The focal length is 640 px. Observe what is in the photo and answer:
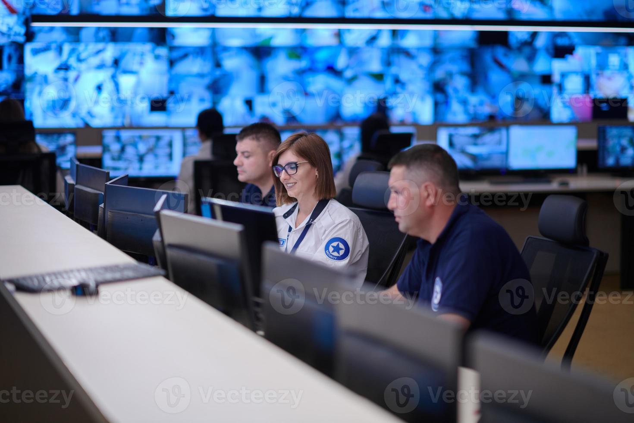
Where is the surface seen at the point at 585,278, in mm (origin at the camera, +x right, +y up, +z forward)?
(827, -206, 1976)

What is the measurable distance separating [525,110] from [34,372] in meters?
5.89

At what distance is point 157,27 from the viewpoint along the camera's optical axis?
6.09 meters

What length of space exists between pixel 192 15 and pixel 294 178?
11.5 feet

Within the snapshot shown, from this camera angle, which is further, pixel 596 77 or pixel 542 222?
pixel 596 77

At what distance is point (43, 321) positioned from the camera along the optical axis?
1396mm

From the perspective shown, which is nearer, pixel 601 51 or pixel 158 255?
pixel 158 255

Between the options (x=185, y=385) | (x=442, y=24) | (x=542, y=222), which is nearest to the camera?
(x=185, y=385)

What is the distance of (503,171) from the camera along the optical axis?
17.5 ft

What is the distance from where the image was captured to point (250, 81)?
20.7 feet

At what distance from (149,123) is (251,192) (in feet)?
10.6

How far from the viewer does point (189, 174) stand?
15.3 ft

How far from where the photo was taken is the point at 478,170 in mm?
5324

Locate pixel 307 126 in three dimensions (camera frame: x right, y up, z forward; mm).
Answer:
(-84, 735, 5543)

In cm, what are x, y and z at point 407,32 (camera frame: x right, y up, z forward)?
(92, 181, 650)

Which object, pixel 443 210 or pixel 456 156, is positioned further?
pixel 456 156

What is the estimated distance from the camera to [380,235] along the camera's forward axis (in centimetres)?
268

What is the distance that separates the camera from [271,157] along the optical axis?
289cm

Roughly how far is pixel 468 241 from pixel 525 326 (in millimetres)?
293

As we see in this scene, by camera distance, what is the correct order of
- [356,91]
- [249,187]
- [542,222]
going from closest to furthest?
[542,222]
[249,187]
[356,91]

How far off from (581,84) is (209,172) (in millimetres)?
4271

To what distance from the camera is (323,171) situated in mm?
2439

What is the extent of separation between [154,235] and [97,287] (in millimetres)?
366
